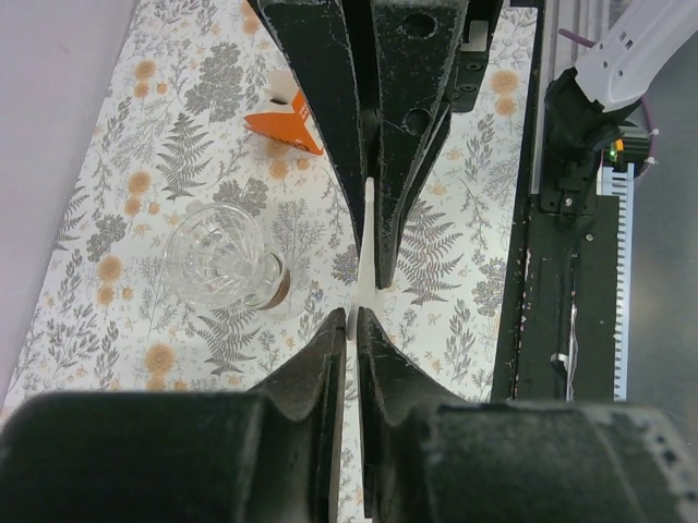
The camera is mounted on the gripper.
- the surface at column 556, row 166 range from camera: 22.7 in
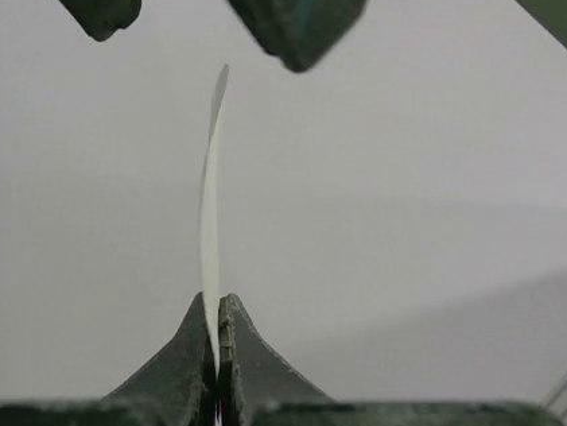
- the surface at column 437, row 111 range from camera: 27.6 in
